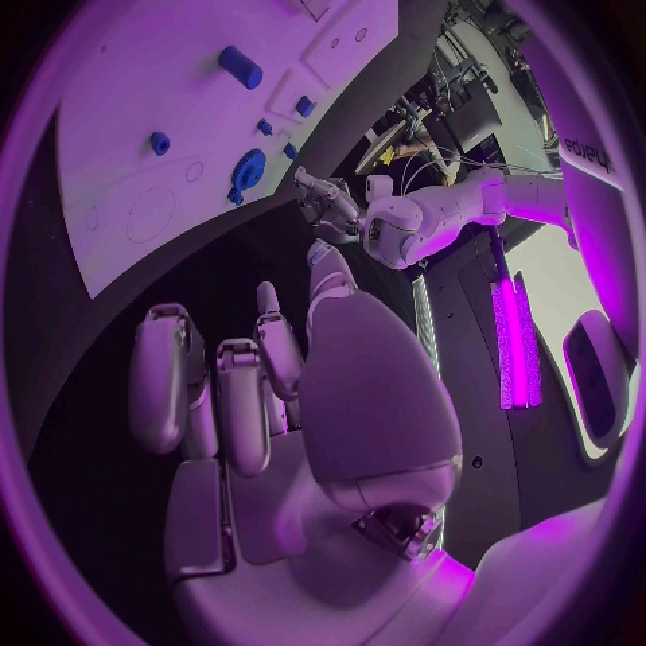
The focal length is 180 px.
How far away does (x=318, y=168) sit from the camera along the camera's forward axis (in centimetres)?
52.6

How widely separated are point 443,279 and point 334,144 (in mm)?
2409

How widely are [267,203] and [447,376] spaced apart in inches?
72.26

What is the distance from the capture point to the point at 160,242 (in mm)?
183

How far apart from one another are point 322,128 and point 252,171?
21.5 cm

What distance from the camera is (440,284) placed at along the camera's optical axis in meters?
2.152

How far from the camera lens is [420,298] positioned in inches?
94.17

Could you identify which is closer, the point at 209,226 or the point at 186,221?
the point at 186,221

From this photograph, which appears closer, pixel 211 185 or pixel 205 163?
pixel 205 163

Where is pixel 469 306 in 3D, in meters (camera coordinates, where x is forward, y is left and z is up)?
(1.606, -1.674, 0.153)

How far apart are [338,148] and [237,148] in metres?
0.456

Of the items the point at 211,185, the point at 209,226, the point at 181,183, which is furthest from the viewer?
the point at 209,226

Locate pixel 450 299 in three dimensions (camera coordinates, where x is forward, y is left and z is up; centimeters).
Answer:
(188.9, -162.5, 23.7)

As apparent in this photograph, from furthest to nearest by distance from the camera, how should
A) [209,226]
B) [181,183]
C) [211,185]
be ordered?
[209,226] > [211,185] > [181,183]

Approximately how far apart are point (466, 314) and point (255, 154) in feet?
7.206

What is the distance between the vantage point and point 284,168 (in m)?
0.347

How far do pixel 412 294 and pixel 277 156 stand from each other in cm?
275.0

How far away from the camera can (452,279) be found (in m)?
2.010

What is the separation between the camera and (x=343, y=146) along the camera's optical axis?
0.510m

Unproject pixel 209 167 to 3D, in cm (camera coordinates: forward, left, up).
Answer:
(17.0, 13.7, 15.6)

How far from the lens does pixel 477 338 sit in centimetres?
135.8

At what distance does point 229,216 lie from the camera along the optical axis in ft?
1.085

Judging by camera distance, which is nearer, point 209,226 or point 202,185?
point 202,185
